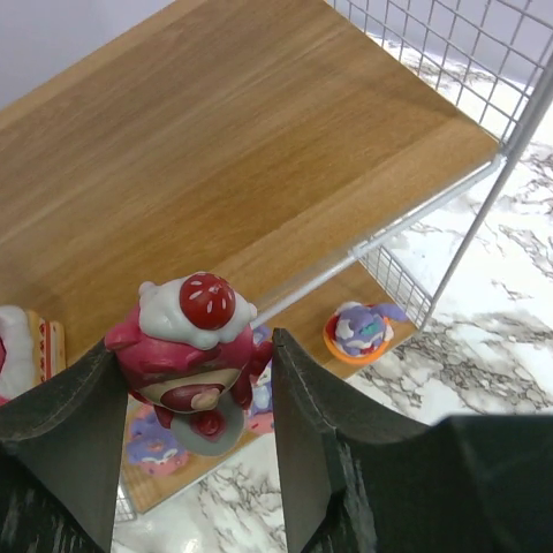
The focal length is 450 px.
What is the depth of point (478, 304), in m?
0.401
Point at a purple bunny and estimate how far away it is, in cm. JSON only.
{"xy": [361, 331], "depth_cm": 32.2}
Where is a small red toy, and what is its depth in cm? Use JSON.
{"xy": [184, 348], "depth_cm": 11.4}
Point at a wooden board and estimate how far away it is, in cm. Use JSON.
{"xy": [237, 138], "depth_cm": 21.3}
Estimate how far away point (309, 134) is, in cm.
20.4
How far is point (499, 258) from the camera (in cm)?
41.3
